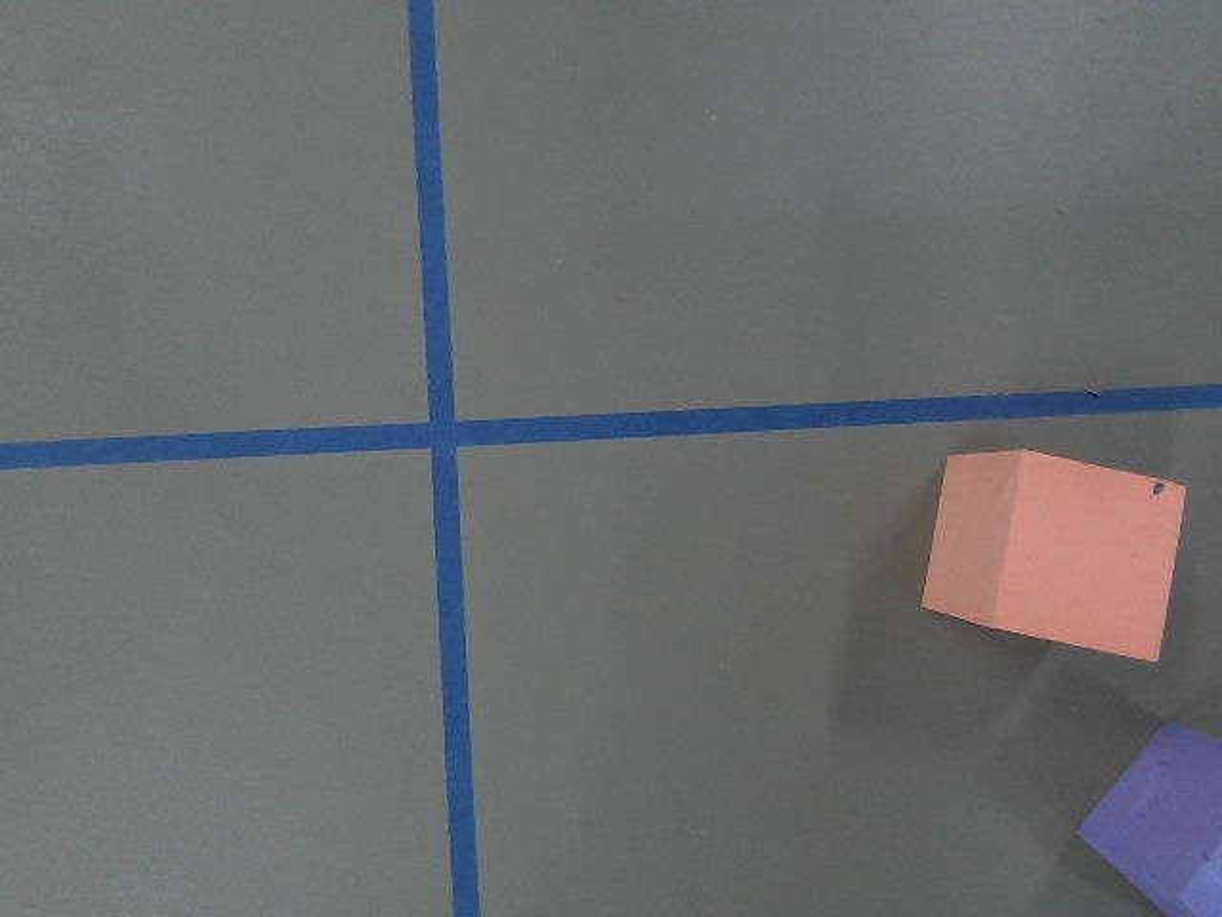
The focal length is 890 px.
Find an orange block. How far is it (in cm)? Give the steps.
Location: (1054, 549)
Edge pixels: (1036, 634), (1073, 461)
Apparent span = sqrt((1073 - 1036)**2 + (634 - 461)**2) = 177 px
True span ~ 6.0 cm
Distance = focal length * true span / apparent span = 890 * 6.0 / 177 = 30.2 cm
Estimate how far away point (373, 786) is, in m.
0.34
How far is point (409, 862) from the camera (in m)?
0.34
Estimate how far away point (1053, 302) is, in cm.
36.5
